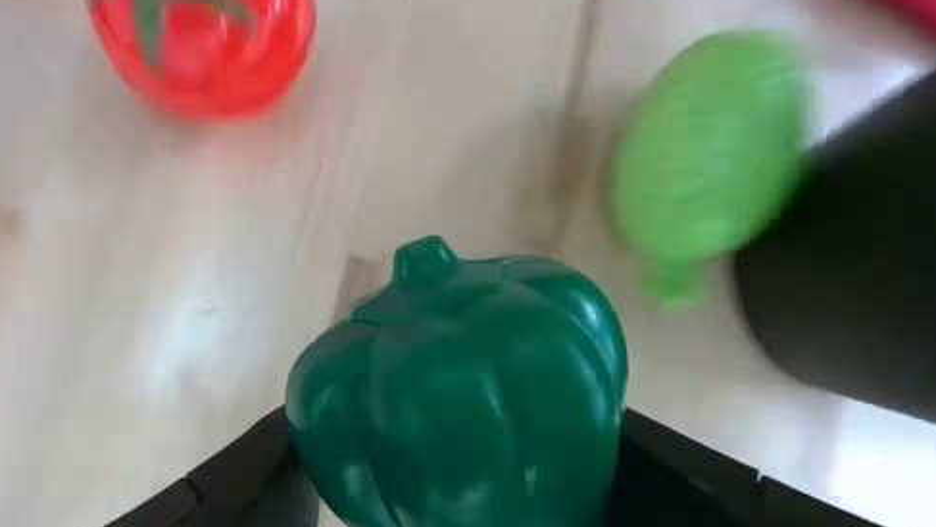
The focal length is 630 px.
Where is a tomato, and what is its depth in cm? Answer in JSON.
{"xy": [221, 66], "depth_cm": 14.8}
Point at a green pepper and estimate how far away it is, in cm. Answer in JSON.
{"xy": [456, 393], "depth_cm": 7.7}
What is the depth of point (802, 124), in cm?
17.0
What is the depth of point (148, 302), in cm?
17.7
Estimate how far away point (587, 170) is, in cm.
20.4
